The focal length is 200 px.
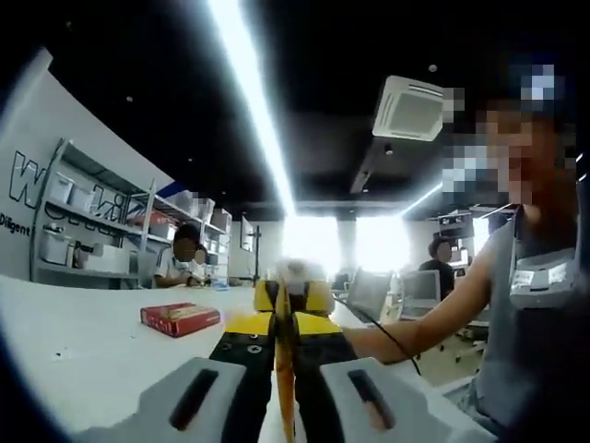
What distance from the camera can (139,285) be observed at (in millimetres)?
1719

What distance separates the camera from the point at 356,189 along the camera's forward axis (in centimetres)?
407.3

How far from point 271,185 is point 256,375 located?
412.2 centimetres

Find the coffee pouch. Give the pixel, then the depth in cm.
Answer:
(285,369), 10.1 cm

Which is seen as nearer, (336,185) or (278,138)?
(278,138)

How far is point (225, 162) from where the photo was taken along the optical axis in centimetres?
320.6

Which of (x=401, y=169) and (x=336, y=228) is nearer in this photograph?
(x=401, y=169)

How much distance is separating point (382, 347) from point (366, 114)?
8.277ft

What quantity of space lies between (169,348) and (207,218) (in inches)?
148.79

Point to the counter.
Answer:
[83, 341]

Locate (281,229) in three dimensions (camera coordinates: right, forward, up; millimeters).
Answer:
(-256, 5325, -129)

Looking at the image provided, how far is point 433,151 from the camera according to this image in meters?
2.444

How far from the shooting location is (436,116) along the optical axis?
1495 millimetres

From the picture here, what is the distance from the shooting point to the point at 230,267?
4865 millimetres

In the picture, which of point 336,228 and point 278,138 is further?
point 336,228

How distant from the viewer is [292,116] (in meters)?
2.237

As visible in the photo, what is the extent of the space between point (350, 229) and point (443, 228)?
2984mm

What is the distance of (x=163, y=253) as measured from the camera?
55.03 inches

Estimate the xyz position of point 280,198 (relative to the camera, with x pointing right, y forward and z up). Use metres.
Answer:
(-0.250, 4.714, 0.623)
